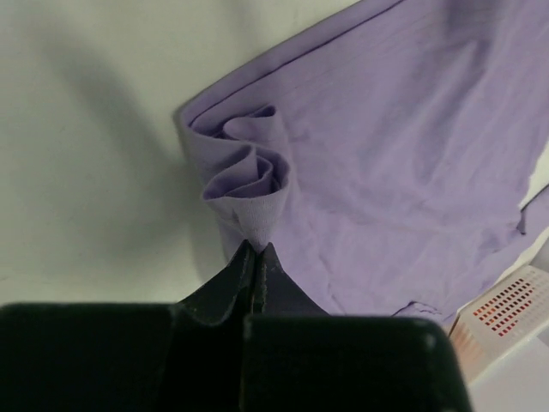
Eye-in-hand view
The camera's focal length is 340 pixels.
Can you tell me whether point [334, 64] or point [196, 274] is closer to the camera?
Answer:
Point [334, 64], by the look of it.
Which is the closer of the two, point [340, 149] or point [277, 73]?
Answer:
The nearer one is point [277, 73].
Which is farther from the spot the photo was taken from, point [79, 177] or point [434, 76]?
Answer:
Point [434, 76] is the farther one.
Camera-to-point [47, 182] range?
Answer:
13.1 cm.
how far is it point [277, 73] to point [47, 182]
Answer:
~10.5 cm
